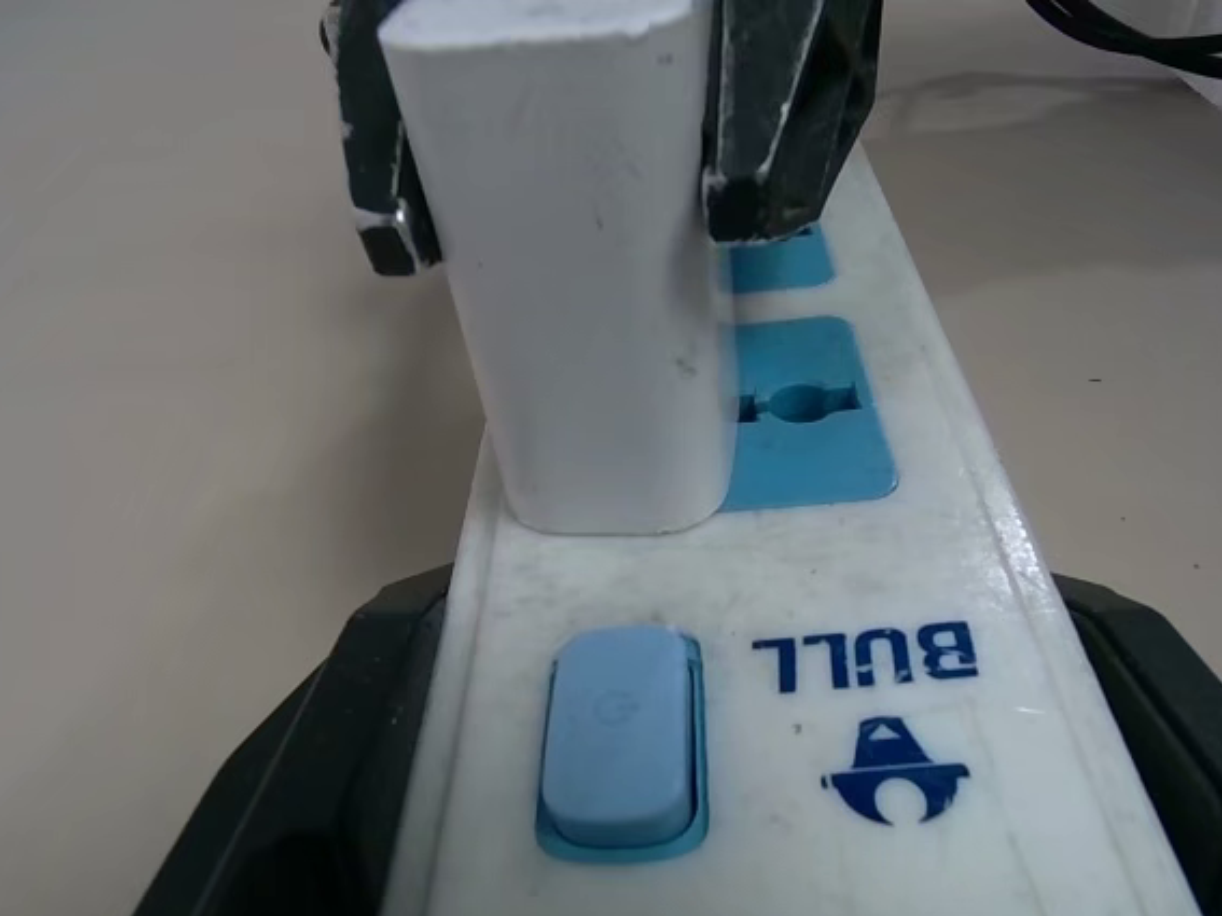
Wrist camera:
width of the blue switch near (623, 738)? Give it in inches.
about 0.5 in
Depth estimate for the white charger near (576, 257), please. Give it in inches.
about 2.5 in
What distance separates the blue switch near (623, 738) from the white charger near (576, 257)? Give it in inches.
about 1.4 in
